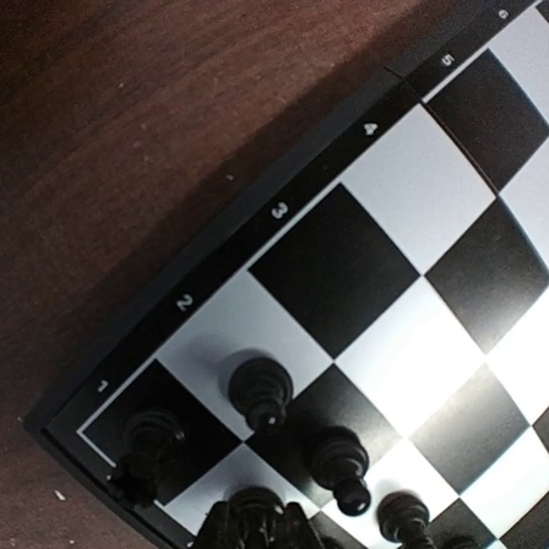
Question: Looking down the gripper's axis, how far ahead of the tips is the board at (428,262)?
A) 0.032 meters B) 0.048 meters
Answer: A

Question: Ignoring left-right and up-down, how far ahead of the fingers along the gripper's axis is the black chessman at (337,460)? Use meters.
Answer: 0.011 meters.

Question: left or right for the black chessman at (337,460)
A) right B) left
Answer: A

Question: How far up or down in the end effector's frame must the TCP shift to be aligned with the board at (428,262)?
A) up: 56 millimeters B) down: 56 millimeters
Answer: A

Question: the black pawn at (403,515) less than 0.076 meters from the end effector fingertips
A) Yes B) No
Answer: A

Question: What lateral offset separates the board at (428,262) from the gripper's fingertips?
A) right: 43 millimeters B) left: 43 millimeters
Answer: A

